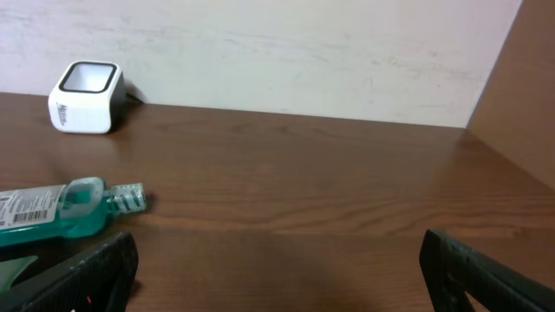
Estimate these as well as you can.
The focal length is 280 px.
- point x=144, y=267 depth (from camera): 26.1 cm
- point x=479, y=44 range from camera: 55.4 cm
- camera-to-point x=463, y=158 distance: 51.8 cm
- measured distance point x=322, y=132 to point x=144, y=267: 38.5 cm
- which farther point x=19, y=201 or point x=322, y=132: point x=322, y=132
- viewer distance to point x=257, y=139: 49.0 cm
- point x=544, y=157 depth estimate: 47.6 cm
